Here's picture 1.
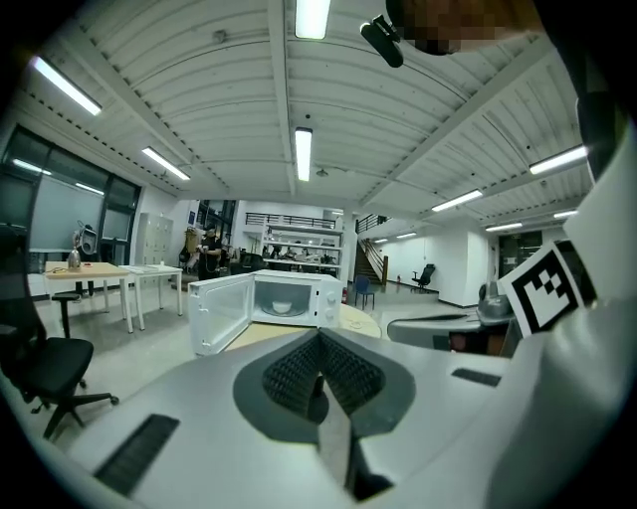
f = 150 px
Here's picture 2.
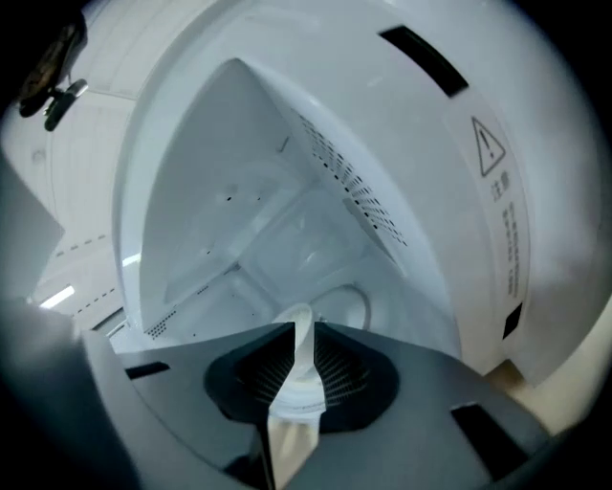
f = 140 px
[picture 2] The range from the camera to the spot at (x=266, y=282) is 37 cm.
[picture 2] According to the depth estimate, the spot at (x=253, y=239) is 31 cm from the camera.
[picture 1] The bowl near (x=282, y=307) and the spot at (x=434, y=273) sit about 555 cm from each other.
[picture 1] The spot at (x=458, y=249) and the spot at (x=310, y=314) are 528 cm apart.
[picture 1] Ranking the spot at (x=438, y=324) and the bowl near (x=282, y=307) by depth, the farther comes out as the bowl near (x=282, y=307).
